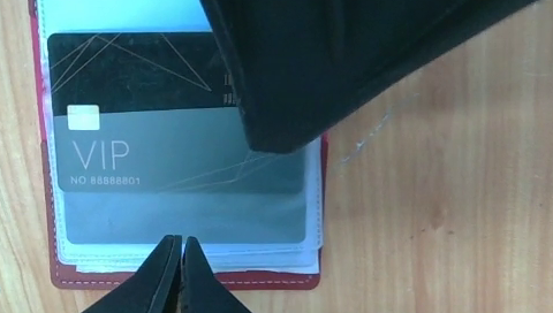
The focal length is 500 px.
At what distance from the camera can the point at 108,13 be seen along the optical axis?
15.8cm

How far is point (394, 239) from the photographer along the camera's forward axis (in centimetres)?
20.0

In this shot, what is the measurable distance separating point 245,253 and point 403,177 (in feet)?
0.218

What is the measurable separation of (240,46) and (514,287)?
166mm

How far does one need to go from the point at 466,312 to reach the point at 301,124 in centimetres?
13.7

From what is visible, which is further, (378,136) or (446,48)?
(378,136)

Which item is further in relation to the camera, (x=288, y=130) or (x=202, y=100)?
(x=202, y=100)

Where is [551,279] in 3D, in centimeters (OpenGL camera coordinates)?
(10.8, -4.9, -21.3)

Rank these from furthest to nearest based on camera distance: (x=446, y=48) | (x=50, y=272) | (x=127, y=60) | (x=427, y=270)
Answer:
1. (x=427, y=270)
2. (x=50, y=272)
3. (x=127, y=60)
4. (x=446, y=48)

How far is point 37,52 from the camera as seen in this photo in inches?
6.52

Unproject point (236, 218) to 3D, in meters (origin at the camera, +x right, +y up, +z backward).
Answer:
(-0.014, -0.022, -0.174)

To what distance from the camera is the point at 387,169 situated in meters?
0.194

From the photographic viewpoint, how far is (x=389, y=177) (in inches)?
7.66

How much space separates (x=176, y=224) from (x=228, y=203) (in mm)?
20

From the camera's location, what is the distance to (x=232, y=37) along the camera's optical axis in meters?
0.101

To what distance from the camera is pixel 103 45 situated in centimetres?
15.9

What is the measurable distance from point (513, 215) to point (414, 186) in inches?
1.62

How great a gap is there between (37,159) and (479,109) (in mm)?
163

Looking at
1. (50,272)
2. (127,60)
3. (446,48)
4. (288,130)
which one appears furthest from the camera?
(50,272)

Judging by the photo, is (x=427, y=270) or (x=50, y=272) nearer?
(x=50, y=272)

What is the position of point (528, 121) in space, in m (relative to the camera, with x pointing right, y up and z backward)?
(0.091, 0.012, -0.198)

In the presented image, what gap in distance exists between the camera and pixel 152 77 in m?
0.163

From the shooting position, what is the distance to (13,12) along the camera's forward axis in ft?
0.532
